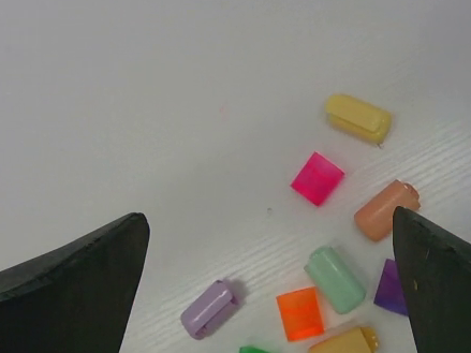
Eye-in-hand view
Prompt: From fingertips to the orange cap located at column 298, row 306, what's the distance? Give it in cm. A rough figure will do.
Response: 15 centimeters

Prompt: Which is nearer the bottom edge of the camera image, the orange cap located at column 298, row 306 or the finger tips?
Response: the orange cap located at column 298, row 306

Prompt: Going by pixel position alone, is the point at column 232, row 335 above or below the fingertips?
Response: below

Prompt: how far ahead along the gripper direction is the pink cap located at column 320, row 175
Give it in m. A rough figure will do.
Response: 0.10 meters

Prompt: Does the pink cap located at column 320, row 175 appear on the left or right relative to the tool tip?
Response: right

